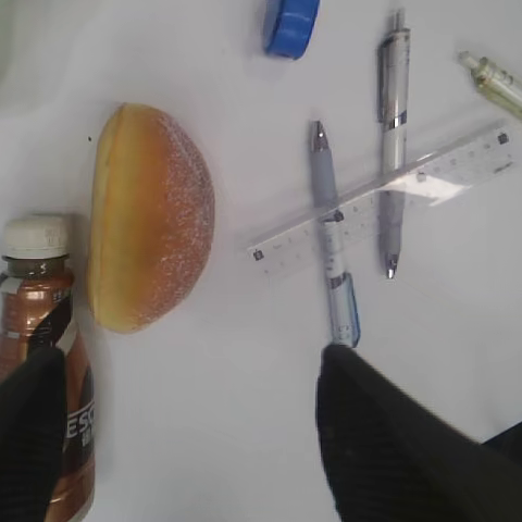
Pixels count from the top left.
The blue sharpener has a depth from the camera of 26.1 centimetres.
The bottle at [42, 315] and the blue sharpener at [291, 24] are 18.7 centimetres apart.
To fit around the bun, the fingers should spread 5.9 centimetres.
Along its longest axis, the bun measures 10.5 centimetres.
